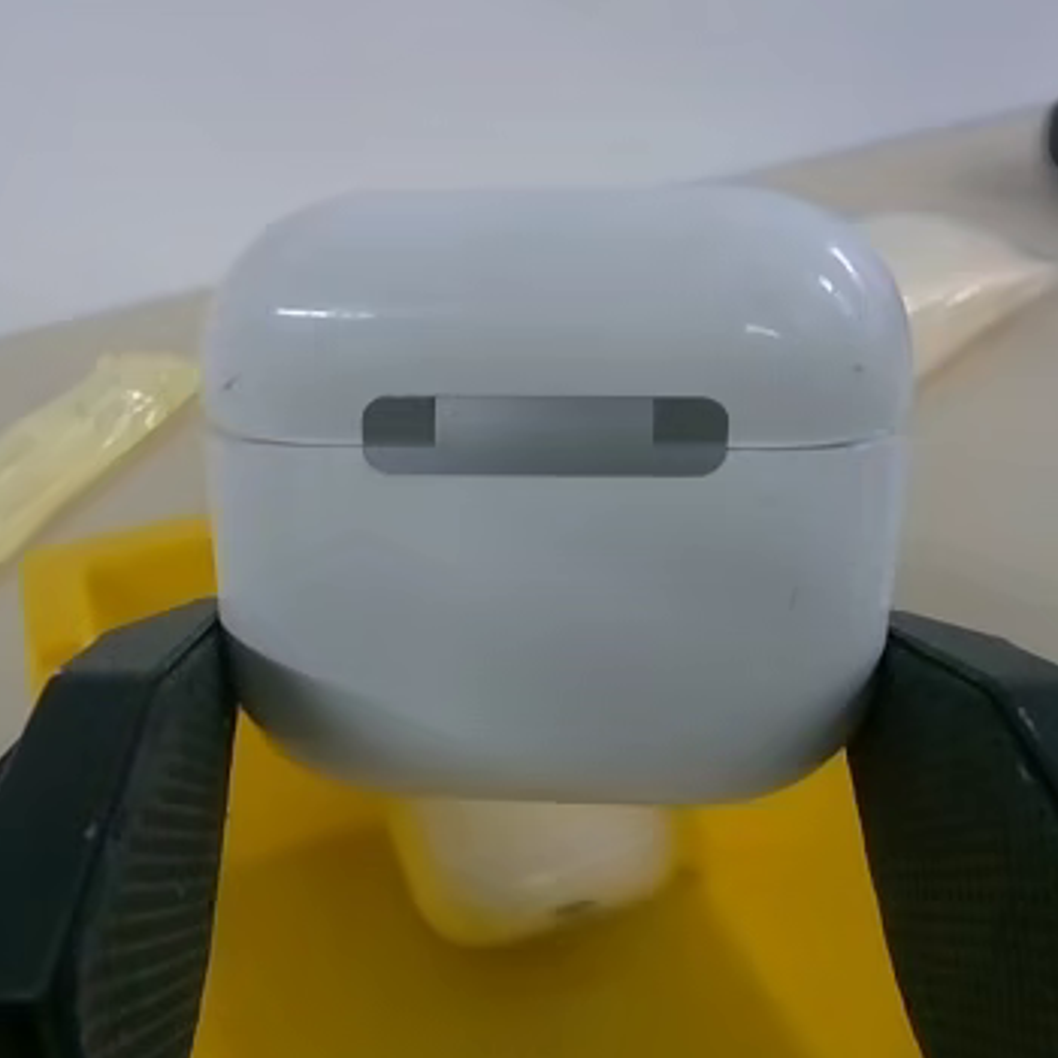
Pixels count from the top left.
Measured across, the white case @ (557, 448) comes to 50 millimetres.
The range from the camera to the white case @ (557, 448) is 84 millimetres.
